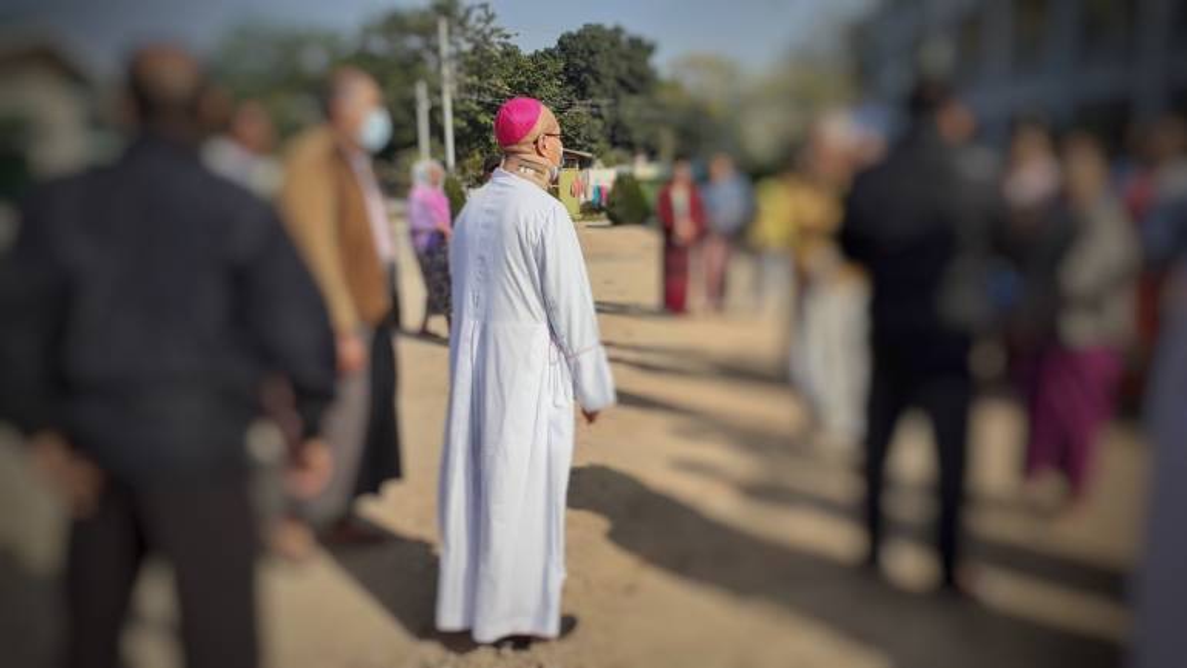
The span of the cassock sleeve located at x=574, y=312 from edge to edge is 14 centimeters.
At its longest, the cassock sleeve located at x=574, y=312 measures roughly 66 centimeters.
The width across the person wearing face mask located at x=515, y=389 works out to 57 centimeters.
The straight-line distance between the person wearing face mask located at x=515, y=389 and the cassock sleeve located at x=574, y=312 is 44 centimeters.
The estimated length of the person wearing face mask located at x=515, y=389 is 189 centimeters.
